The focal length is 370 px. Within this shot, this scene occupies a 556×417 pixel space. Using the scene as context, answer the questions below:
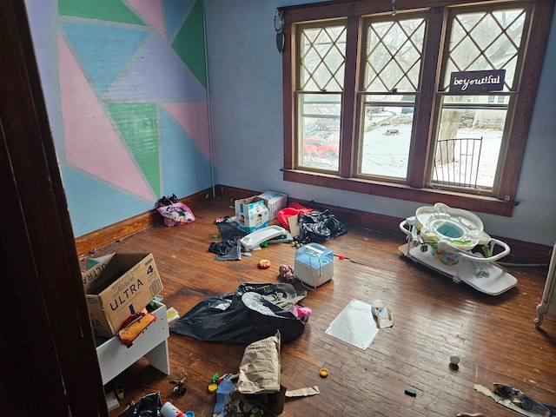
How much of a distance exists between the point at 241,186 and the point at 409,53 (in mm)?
2479

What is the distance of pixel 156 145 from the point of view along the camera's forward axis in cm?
408

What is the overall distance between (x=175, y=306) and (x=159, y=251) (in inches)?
38.5

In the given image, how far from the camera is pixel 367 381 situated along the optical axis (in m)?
2.00

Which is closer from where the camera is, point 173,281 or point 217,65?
point 173,281

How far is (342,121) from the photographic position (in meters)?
3.87

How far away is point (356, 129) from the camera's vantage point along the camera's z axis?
12.6 ft

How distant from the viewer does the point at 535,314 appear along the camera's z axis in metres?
2.54

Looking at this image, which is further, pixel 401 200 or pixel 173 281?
pixel 401 200

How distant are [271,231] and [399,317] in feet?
5.31

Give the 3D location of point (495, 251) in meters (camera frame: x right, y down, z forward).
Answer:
(1.96, 0.39, 3.32)

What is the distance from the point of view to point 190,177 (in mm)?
4602

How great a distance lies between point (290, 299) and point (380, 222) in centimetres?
166

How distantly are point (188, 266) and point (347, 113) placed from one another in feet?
7.21

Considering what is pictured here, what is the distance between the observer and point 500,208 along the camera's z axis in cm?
323

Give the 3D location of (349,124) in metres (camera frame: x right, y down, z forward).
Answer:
(0.75, -0.87, 3.83)

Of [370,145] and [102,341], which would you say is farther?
[370,145]

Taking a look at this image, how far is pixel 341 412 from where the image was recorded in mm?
1828

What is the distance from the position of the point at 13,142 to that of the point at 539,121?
11.6 feet

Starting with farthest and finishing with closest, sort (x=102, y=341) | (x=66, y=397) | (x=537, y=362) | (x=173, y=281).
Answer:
1. (x=173, y=281)
2. (x=537, y=362)
3. (x=102, y=341)
4. (x=66, y=397)

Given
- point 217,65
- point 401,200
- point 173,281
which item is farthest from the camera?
point 217,65

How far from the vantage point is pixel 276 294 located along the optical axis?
2.70 metres

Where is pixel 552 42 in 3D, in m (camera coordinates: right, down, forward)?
(2.08, -1.26, 2.79)
